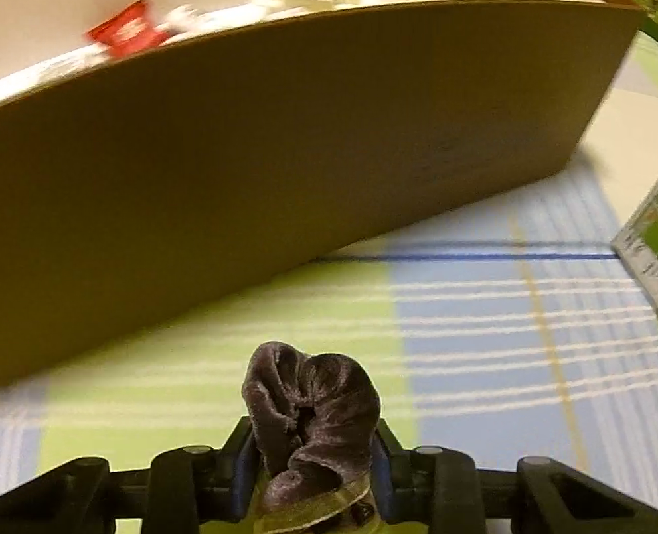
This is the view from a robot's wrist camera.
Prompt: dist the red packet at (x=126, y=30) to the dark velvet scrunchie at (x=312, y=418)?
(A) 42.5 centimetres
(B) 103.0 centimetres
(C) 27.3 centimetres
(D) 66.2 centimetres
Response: C

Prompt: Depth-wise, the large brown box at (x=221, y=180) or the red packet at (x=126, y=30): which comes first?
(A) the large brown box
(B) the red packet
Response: A

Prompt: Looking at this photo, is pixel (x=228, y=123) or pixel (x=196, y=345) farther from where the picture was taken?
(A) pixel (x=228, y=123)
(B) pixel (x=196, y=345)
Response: B

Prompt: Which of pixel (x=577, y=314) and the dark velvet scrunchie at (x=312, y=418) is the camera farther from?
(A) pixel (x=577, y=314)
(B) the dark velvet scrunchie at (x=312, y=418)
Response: A

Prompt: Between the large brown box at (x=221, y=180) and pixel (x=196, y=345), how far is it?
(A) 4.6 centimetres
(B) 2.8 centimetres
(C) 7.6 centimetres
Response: C

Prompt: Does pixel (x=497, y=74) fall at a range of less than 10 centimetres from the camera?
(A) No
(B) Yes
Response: A

